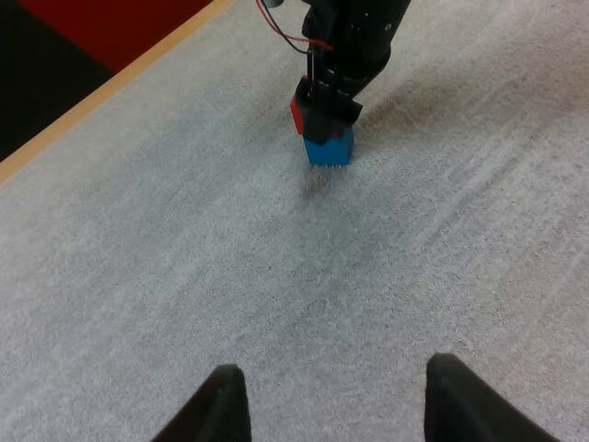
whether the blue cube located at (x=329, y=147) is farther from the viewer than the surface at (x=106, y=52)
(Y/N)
N.
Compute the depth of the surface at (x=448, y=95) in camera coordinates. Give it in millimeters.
568 millimeters.
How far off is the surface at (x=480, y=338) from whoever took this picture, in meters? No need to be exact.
0.41 meters.
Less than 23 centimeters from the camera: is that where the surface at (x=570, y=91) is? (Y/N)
N.
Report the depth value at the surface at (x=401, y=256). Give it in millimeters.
466 millimeters.
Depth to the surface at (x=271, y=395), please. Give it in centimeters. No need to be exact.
42 centimeters.
